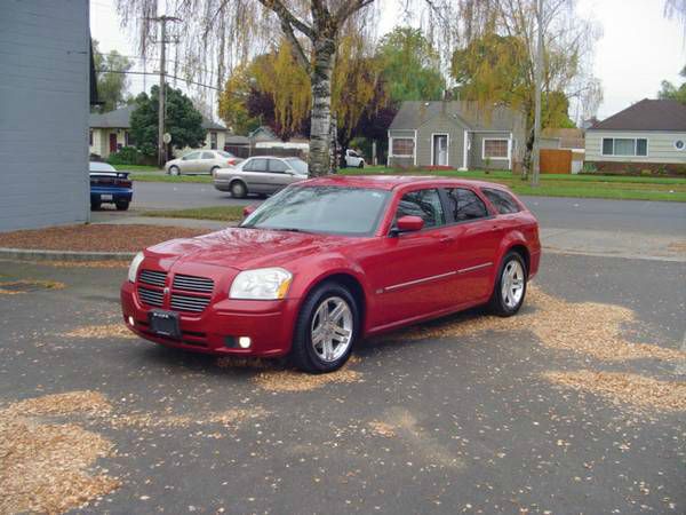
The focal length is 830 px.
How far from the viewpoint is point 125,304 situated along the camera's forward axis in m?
6.84

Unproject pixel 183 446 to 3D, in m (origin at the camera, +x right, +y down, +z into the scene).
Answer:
(-0.94, 1.12, 4.90)

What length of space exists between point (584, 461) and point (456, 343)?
2.91 metres

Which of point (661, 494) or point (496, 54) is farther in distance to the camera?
point (496, 54)

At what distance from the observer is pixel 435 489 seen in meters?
4.38

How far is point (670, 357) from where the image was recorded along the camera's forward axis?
7301 mm

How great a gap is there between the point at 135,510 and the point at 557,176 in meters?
47.7

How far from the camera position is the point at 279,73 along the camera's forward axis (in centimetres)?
2764

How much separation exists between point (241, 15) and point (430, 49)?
379 cm

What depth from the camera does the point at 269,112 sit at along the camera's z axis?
2211 inches

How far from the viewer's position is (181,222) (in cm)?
1809

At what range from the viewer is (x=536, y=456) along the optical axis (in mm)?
4895

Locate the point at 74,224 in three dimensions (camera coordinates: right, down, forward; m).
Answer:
(-5.47, -0.66, 16.89)

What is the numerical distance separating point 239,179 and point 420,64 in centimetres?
1200

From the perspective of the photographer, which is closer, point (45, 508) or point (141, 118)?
point (45, 508)

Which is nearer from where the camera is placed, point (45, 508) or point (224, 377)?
point (45, 508)

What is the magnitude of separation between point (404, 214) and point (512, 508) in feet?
12.7

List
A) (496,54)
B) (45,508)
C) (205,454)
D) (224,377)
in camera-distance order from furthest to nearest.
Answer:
1. (496,54)
2. (224,377)
3. (205,454)
4. (45,508)

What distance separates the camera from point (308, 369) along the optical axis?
6367 millimetres

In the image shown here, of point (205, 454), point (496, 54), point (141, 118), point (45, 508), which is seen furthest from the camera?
point (141, 118)

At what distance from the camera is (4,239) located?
46.3 feet

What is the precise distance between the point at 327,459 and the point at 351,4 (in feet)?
39.9

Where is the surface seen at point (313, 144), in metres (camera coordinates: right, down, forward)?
(-0.59, -2.28, 16.77)
